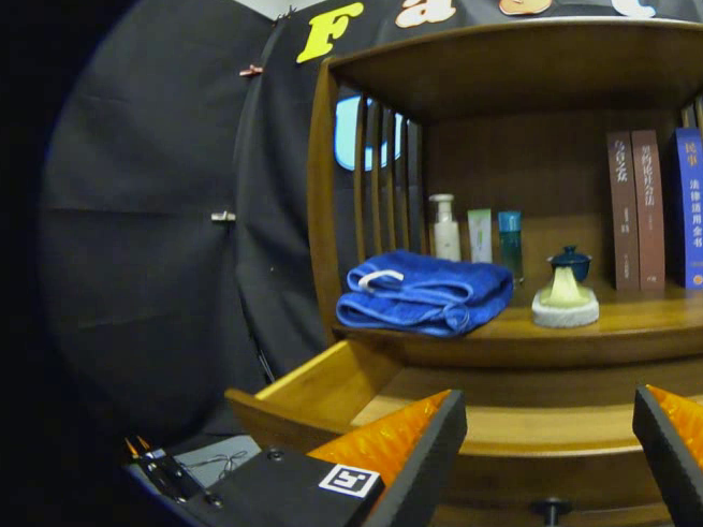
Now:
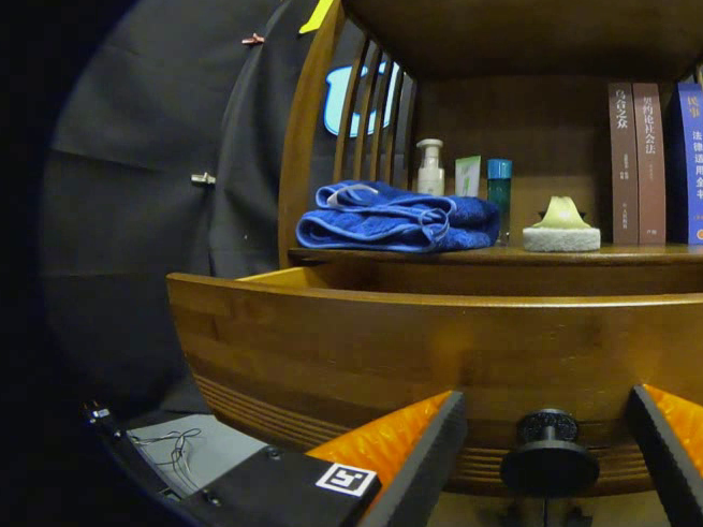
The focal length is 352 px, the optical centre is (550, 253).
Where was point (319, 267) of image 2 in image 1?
[361, 338]
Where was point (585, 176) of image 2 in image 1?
[591, 215]
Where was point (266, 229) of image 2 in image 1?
[294, 263]
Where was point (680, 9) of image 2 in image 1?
[676, 53]
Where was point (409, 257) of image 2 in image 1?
[439, 338]
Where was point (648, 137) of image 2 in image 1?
[647, 189]
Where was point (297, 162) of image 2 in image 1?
[324, 250]
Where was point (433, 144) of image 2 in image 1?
[444, 199]
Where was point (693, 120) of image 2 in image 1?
[691, 168]
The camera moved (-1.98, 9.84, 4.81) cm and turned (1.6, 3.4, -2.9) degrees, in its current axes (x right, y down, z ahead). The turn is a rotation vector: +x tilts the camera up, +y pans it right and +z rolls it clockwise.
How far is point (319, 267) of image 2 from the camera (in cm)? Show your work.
Match in image 1: (361, 338)
Lens distortion: too large to triangulate
Estimated depth ~ 28.9 cm
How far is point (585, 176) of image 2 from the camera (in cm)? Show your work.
Match in image 1: (591, 215)
Lens distortion: too large to triangulate
Estimated depth ~ 62.3 cm
